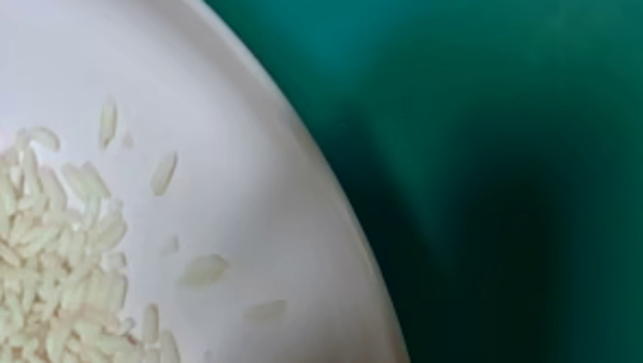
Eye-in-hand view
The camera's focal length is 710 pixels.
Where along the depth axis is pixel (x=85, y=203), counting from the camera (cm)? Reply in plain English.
The z-distance from the camera to pixel (x=85, y=203) is 11 cm.
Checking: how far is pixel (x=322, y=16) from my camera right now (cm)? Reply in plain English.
The range from the camera to pixel (x=322, y=16) is 11 cm.
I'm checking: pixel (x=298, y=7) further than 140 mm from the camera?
No
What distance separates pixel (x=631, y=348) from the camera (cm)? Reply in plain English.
From the viewpoint of this photo, pixel (x=631, y=348) is 10 cm away.
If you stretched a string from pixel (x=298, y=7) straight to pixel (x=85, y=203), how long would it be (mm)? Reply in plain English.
In the real scene, pixel (x=298, y=7) and pixel (x=85, y=203) are separated by 45 mm, point to point.
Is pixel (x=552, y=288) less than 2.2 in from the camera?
No
